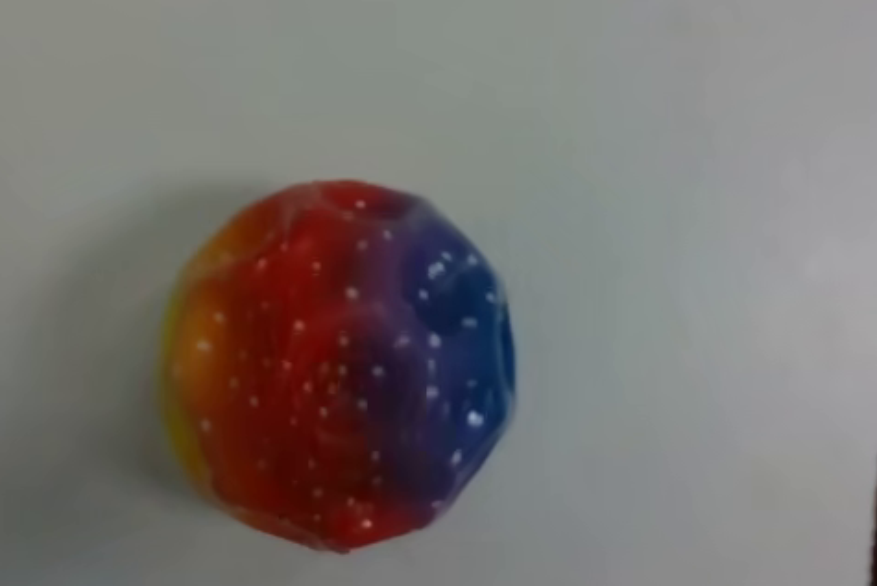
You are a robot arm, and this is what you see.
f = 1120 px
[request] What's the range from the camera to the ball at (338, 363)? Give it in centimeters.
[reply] 16.2 cm.
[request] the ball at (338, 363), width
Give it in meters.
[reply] 0.058 m.
